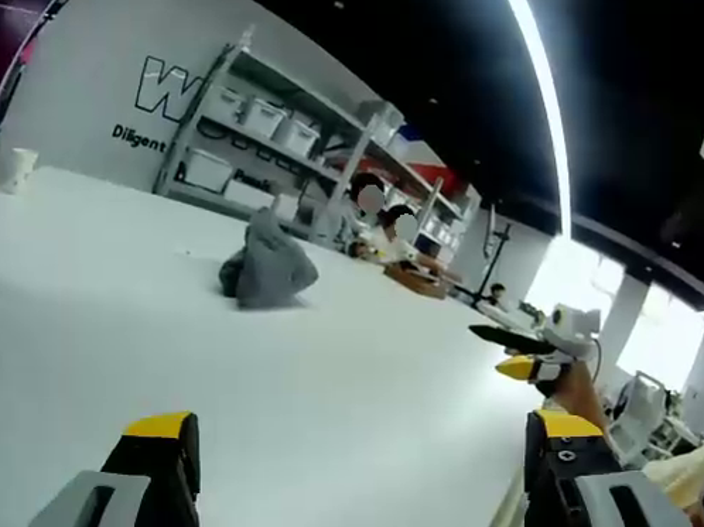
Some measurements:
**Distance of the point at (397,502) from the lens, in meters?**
The depth is 0.173 meters.

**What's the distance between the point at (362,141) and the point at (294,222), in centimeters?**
Roughly 99.0 centimeters.

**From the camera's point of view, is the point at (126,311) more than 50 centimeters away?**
no

